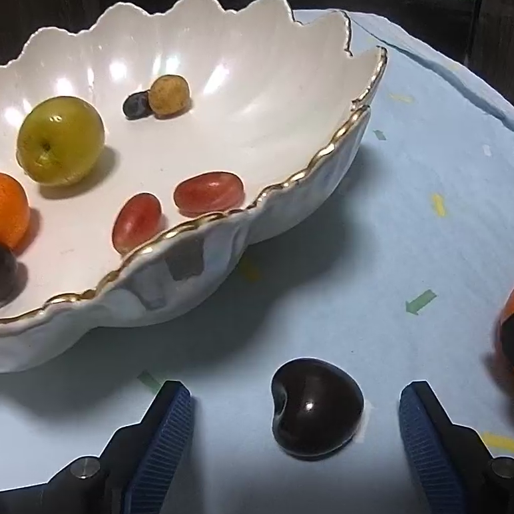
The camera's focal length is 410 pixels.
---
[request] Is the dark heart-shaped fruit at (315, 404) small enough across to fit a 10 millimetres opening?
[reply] no
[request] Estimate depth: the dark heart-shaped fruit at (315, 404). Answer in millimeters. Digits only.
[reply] 106
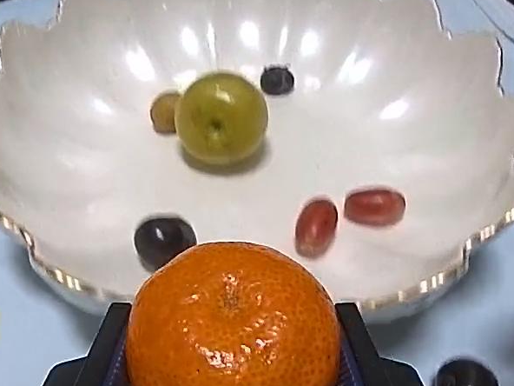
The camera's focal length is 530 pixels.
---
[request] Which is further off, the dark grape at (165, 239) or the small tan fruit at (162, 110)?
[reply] small tan fruit
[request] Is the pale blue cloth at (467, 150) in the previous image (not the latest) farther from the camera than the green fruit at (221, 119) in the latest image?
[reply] no
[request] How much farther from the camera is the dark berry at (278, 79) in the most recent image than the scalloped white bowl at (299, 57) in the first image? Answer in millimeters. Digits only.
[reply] 125
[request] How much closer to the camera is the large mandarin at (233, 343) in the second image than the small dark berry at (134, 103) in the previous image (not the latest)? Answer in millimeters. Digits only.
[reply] 132
